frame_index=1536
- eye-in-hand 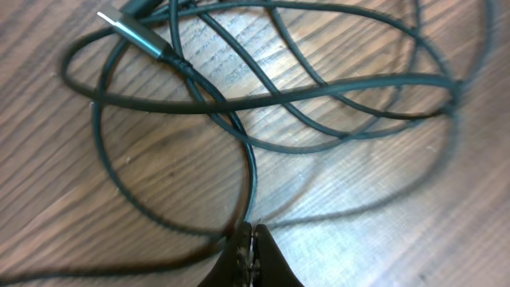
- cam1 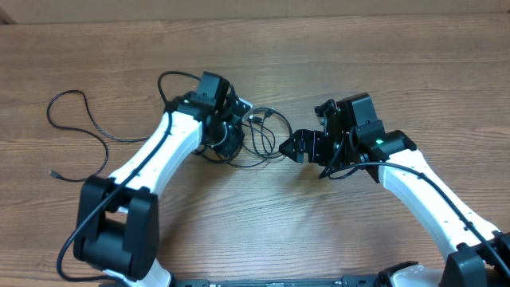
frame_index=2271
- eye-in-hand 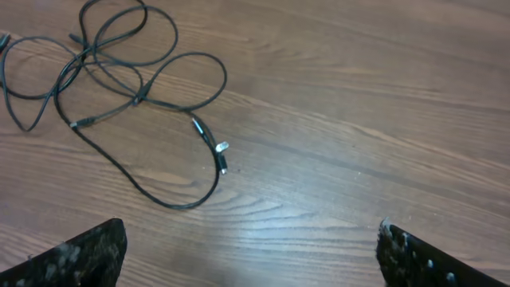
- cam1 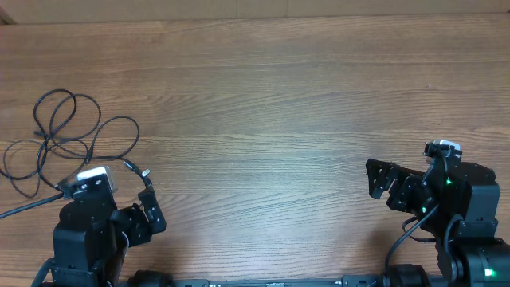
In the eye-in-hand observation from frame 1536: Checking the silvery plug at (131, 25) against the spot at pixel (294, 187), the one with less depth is the silvery plug at (131, 25).
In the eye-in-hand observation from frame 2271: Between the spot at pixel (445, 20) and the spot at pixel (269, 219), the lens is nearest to the spot at pixel (269, 219).
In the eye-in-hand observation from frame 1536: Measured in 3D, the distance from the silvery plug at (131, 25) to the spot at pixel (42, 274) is 6.1 inches.
